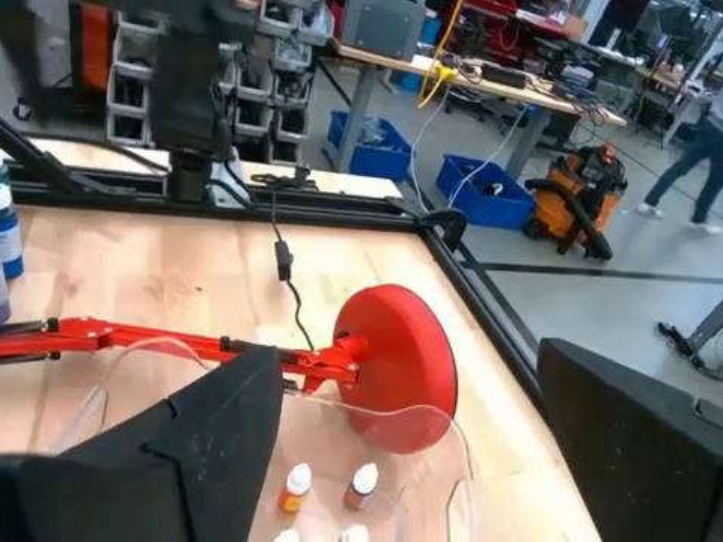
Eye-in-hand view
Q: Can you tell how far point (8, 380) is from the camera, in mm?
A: Depth: 405mm.
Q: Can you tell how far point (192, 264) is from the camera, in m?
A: Somewhere near 0.593m.
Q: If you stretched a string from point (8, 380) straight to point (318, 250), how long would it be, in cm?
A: It's about 39.2cm.
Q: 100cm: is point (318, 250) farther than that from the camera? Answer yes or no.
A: No.
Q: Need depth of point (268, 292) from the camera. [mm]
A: Its depth is about 590mm.
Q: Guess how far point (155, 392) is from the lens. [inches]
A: About 17.2in.
